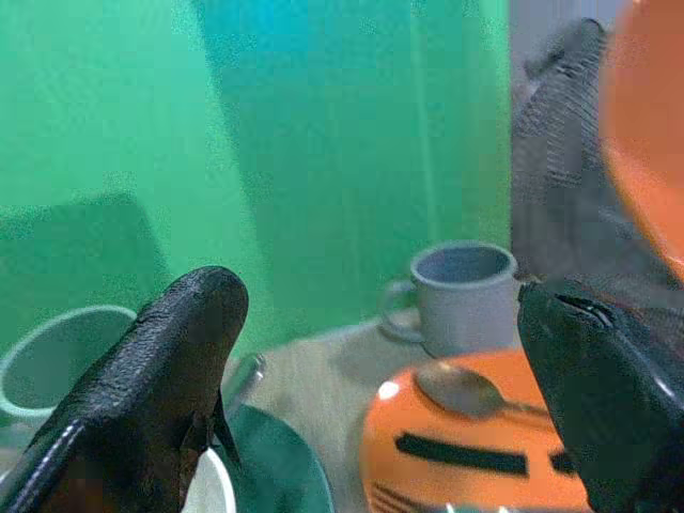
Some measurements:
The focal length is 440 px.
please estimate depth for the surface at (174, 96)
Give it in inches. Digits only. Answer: 14.0
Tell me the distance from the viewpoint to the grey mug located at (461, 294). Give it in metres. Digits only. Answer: 0.349
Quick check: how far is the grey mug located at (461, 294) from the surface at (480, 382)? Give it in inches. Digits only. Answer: 2.7
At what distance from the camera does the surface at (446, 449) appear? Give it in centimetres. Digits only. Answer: 28.2
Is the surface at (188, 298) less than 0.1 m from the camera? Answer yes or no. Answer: Yes.
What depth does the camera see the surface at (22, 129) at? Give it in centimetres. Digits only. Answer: 33.5
